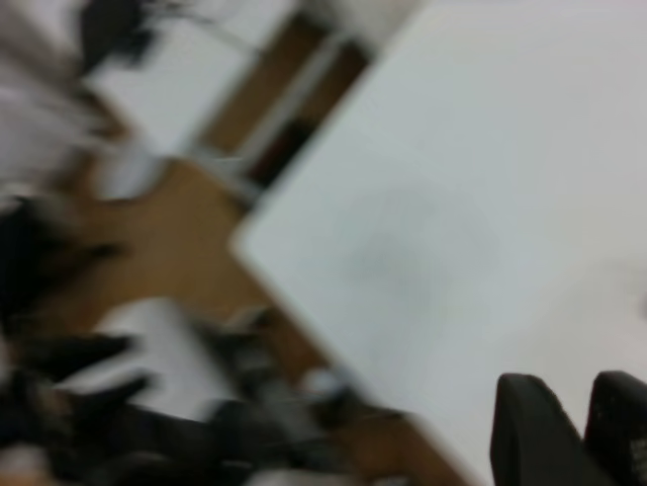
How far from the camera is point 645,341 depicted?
621 mm

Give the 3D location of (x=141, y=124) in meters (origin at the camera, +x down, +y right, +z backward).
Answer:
(-0.312, -0.444, -1.553)

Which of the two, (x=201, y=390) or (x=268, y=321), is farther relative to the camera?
(x=268, y=321)

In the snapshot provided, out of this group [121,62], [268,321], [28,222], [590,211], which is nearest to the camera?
[590,211]

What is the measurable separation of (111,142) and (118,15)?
1.371m

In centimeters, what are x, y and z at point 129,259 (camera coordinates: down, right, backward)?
(5.2, -84.1, -275.9)

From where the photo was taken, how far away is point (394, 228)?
847 mm

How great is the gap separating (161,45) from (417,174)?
107.3 centimetres

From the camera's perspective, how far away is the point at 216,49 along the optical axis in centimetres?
149.9

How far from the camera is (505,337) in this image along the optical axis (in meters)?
0.700

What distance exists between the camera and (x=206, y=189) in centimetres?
266.2

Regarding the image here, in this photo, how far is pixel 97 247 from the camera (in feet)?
9.330

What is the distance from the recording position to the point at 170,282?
8.336 ft

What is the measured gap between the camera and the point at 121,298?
2.674 metres

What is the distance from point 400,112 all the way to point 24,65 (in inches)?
96.48

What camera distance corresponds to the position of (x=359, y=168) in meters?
0.929

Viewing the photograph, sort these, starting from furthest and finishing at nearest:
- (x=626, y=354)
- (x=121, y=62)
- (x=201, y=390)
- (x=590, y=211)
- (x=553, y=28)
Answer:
(x=121, y=62), (x=201, y=390), (x=553, y=28), (x=590, y=211), (x=626, y=354)

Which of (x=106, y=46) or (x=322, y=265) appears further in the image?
(x=106, y=46)

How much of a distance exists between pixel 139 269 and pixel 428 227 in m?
2.096

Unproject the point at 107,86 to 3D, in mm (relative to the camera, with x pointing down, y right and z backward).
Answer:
(-452, -589, -1736)

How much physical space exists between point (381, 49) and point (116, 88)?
0.922m

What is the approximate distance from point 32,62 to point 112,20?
3.883 feet

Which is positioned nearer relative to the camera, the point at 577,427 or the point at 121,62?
the point at 577,427
